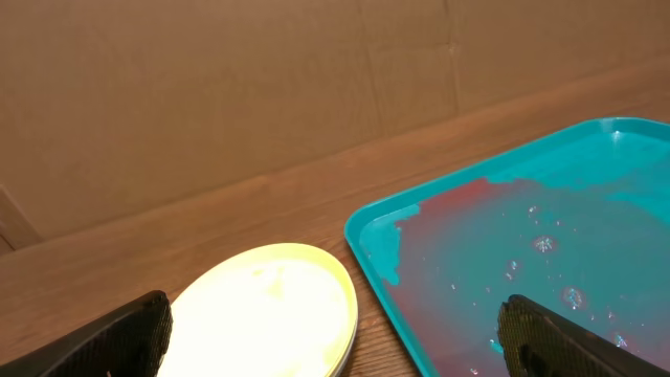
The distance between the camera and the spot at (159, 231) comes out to 52.9 cm.
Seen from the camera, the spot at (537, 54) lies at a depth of 61.8 cm.
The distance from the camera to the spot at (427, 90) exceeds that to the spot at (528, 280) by 32.7 cm.
